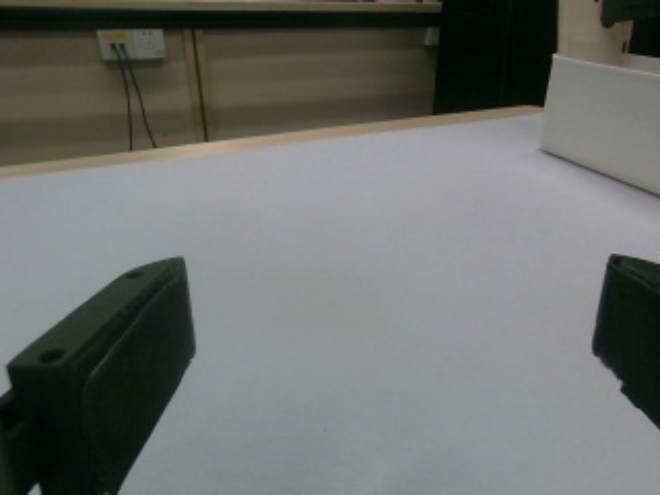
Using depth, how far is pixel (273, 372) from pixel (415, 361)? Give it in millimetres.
66 millimetres
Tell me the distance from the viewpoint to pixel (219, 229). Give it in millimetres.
311 millimetres
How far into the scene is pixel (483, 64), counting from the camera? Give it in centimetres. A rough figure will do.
142 centimetres
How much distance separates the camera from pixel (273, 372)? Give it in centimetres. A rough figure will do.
20 centimetres
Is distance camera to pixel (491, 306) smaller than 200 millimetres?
no
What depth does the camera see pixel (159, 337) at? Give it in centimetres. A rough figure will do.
8 centimetres
